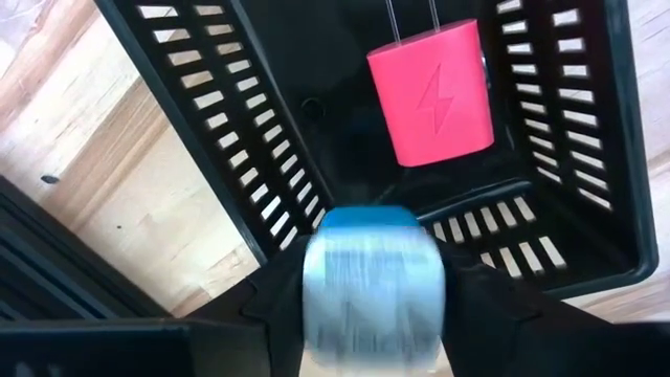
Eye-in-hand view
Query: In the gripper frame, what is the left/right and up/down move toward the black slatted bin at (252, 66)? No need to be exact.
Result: Shift 5 centimetres to the left and 6 centimetres up.
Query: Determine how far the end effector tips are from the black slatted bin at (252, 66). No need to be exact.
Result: It's 9 centimetres.
